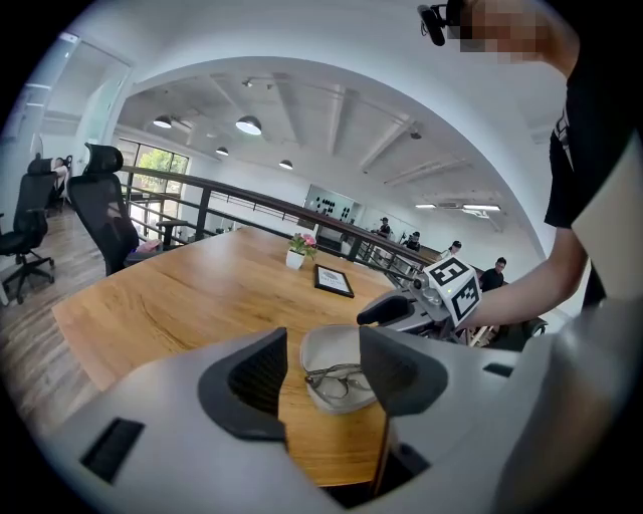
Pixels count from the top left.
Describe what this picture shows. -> A gripper's view of a wooden table with a pair of glasses in a light-coloured case, a small potted plant and a dark-framed item, with a person at the right and office chairs at the left.
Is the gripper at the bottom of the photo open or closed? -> It is open.
Does the gap between the lens and the point at <255, 157> exceed 10 meters? -> no
Between the point at <271, 265> and the case seen at <319, 351>, what's closest to the camera? -> the case seen at <319, 351>
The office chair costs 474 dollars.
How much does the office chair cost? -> The office chair costs 474 dollars.
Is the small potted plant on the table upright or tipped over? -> The small potted plant is standing upright.
